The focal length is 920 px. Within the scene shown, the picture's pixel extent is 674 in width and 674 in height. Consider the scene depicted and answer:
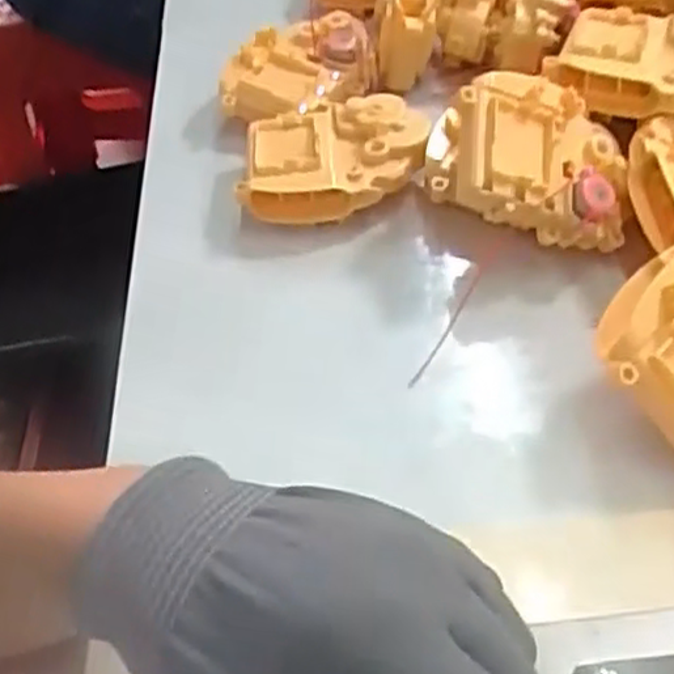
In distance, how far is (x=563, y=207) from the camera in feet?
1.360

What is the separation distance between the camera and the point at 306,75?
1.703 feet

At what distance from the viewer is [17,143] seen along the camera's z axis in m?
1.276

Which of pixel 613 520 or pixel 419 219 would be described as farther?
pixel 419 219

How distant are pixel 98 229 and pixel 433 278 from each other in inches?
33.12

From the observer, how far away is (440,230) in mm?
476

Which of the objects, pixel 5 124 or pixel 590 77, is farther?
pixel 5 124

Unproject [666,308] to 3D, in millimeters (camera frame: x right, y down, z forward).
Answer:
(125, -11, 352)

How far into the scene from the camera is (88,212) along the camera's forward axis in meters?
1.190

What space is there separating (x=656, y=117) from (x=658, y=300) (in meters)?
0.129

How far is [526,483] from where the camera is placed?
0.378 meters

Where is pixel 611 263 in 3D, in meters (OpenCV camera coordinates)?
(0.129, -0.035, 0.435)

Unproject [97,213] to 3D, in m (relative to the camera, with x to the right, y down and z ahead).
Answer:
(-0.311, -0.160, 1.185)

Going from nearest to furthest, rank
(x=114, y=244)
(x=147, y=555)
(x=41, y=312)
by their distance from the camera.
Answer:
(x=147, y=555)
(x=114, y=244)
(x=41, y=312)

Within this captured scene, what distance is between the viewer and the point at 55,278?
50.32 inches

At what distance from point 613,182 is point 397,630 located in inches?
11.02

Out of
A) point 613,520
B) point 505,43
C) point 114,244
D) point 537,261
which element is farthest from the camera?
point 114,244

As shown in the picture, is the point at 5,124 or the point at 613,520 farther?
the point at 5,124

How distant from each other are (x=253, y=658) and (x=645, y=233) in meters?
0.310

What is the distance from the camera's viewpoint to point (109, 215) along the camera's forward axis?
1.177 m

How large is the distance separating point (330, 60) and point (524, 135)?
150 mm

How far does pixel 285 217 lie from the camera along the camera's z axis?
472 millimetres
